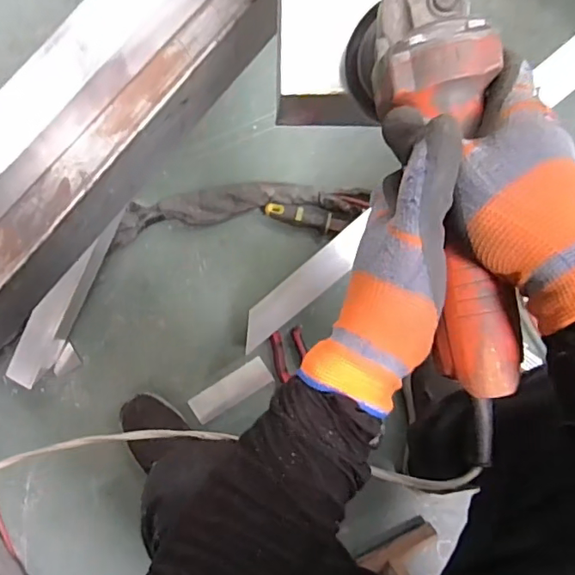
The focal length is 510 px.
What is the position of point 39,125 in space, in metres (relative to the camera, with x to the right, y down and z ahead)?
(-0.225, -0.140, 0.469)

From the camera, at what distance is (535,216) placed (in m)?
0.290

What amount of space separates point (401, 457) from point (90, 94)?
714 mm

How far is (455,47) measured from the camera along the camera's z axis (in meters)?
0.335

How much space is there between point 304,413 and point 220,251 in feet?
2.042

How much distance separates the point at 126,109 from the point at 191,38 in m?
0.094

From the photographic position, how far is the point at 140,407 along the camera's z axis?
0.788 meters

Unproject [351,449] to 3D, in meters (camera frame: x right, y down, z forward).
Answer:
(0.039, 0.105, 0.311)

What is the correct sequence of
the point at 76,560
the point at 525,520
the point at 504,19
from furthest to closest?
the point at 504,19, the point at 76,560, the point at 525,520

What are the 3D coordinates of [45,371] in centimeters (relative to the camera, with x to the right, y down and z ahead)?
(-40.8, 14.5, 80.2)

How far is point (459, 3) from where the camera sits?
1.205 ft

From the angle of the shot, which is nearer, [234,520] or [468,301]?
[234,520]

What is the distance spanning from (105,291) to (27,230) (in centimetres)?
39.0

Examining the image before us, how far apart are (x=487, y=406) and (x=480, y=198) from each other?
14.3cm

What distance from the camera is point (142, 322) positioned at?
0.868m

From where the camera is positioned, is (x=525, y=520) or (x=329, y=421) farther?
(x=525, y=520)

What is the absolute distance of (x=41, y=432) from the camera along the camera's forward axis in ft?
2.597

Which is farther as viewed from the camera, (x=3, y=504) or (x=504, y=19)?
(x=504, y=19)

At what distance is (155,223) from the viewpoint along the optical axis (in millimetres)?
883

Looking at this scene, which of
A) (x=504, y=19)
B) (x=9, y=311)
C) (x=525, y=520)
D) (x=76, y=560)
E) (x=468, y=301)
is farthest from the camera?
(x=504, y=19)

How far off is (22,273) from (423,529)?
72.3 centimetres

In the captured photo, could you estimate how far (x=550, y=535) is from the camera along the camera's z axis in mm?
419

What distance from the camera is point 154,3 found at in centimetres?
49.1
